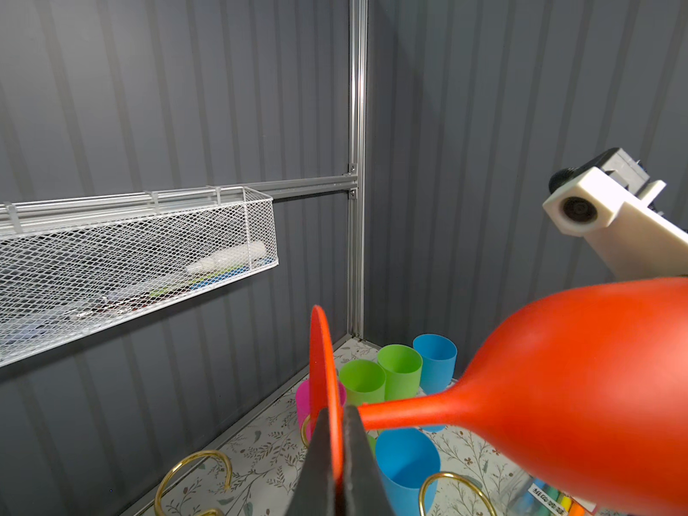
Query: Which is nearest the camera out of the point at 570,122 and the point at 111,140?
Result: the point at 111,140
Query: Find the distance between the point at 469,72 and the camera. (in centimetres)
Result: 60.8 centimetres
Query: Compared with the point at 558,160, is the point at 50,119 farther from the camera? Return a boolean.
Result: false
